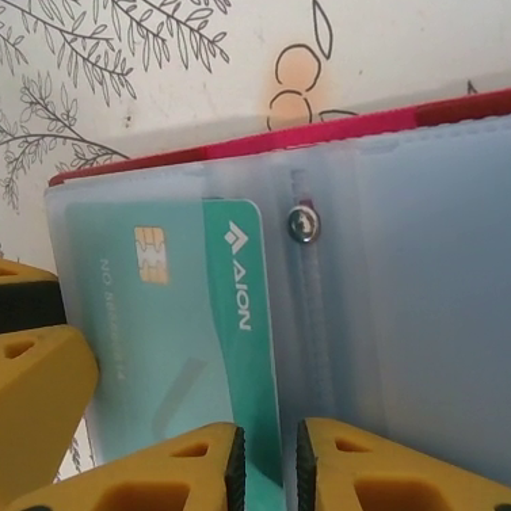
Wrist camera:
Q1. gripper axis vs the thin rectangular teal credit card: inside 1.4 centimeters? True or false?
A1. false

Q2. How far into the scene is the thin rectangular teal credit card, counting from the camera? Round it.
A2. 10 centimeters from the camera.

